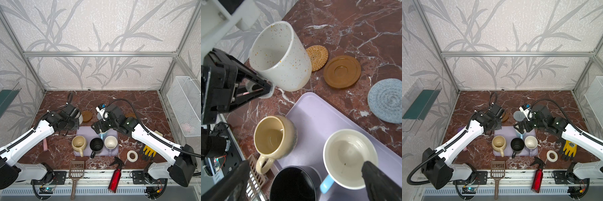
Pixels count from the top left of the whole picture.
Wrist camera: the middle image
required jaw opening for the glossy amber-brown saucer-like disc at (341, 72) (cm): 11.0
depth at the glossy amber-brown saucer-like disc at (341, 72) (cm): 35.0
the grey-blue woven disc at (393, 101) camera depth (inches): 10.9
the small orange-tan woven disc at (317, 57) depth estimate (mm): 405
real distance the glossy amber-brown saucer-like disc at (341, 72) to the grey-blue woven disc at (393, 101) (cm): 15.1
